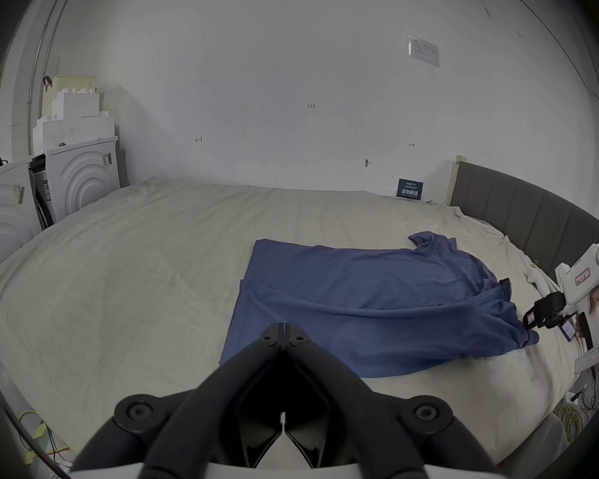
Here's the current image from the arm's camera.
Query: Tell me the distance between the camera and the white wall at pixel <274, 83>. Use centimetres. Answer in a sentence.
Result: Its depth is about 91.1 cm.
Query: How far from the camera would you say point <398, 95> is? Use centimetres. Tell me briefly.
Result: Somewhere near 91.5 cm.
Query: From the camera's point of view, which is nearer: point <221, 107> or point <365, 350>? Tell me briefly.
Result: Closer: point <365, 350>
